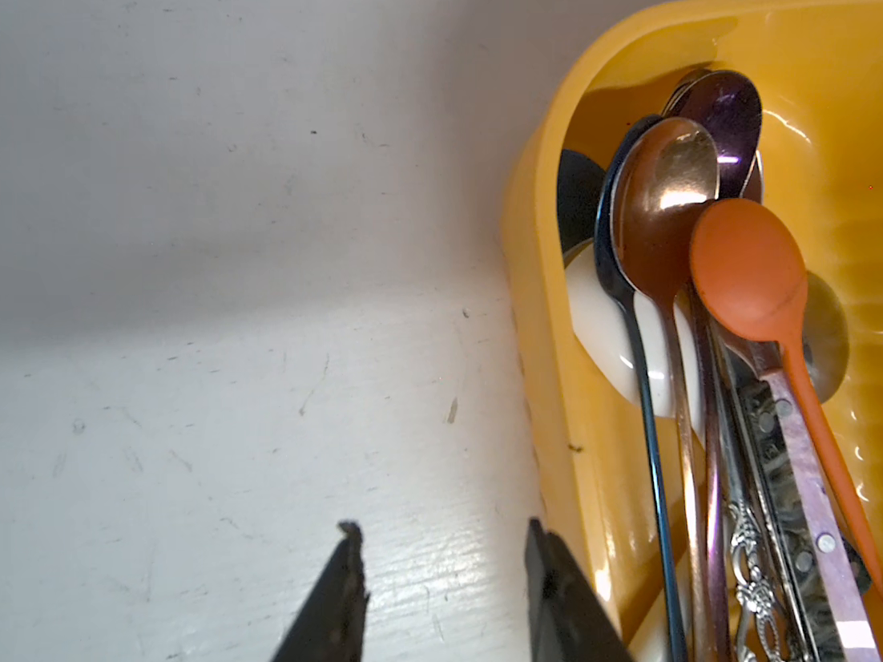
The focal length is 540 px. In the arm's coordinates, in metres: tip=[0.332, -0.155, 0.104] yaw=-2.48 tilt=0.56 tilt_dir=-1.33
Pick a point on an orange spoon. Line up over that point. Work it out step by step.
Orange spoon: at (746, 257)
Going straight down, the gripper lands at: (380, 424)
Gap right in the image ≈ 0.113 m
Gap up in the image ≈ 0.052 m
Image right, in the arm's axes = (cos(yaw), sin(yaw)) = (cos(-2.48), sin(-2.48)) = (-0.789, -0.614)
Image up, in the arm's axes = (-sin(yaw), cos(yaw)) = (0.614, -0.789)
Move = gap right × image right + gap up × image up = 0.113 × (-0.789, -0.614) + 0.052 × (0.614, -0.789) = (-0.057, -0.110) m
New position = tip + move = (0.332, -0.155) + (-0.057, -0.110) = (0.275, -0.265) m
Length of the move = √((-0.057)² + (-0.110)²) = 0.124 m
Lined up before the move (within 0.02 m)? 0.124 ≥ 0.02, so no
